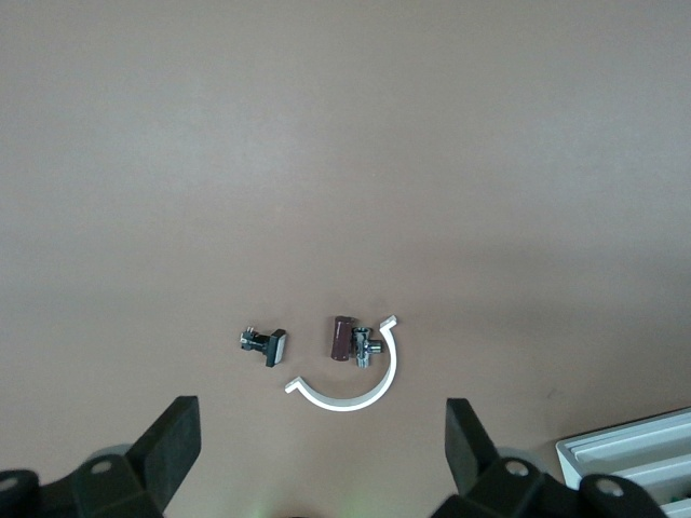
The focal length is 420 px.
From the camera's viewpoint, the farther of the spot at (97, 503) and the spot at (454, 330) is the spot at (454, 330).
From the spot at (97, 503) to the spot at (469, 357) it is 23 in.
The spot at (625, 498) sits 4 in from the camera.
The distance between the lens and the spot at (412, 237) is 24 in.
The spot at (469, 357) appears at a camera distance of 25 in.
